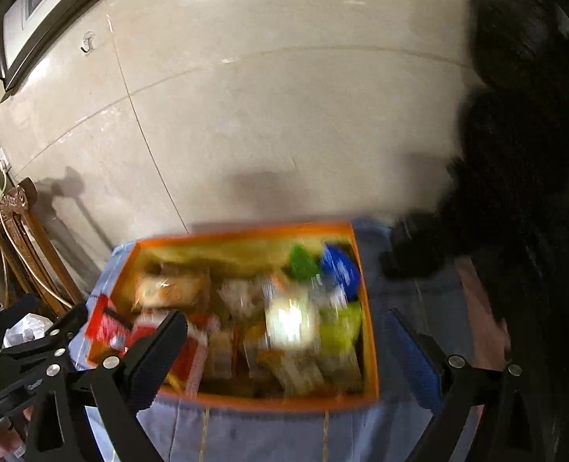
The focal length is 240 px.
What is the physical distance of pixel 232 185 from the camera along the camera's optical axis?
37.6 centimetres

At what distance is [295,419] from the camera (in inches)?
8.96

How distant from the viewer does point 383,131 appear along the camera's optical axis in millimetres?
290

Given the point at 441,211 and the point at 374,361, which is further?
the point at 441,211

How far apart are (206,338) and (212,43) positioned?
0.35 m

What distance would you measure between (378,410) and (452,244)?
0.25m

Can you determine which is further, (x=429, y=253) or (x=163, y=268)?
(x=163, y=268)

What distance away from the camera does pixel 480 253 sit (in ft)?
0.92

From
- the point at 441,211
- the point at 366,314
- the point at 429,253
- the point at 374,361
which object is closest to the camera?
the point at 374,361

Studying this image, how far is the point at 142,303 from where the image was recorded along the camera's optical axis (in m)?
0.27

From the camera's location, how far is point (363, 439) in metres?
0.19

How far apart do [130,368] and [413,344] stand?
0.330 ft

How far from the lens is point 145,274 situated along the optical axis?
33.3 cm

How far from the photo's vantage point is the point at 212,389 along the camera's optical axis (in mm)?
257

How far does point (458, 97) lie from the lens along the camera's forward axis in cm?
22.9

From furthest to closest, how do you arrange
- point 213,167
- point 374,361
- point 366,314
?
point 213,167 → point 366,314 → point 374,361

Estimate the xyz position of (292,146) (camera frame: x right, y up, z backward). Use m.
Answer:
(0.012, 0.117, -0.322)

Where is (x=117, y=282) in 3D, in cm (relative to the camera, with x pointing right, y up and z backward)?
(-23.7, -6.9, -27.9)

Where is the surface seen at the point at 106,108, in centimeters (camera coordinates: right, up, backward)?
(-28.9, 20.5, -28.0)

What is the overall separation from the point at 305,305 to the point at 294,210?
0.19 m

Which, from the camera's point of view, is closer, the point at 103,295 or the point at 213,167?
the point at 103,295

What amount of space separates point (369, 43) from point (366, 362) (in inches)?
13.78

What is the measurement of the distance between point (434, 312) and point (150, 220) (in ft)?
1.77
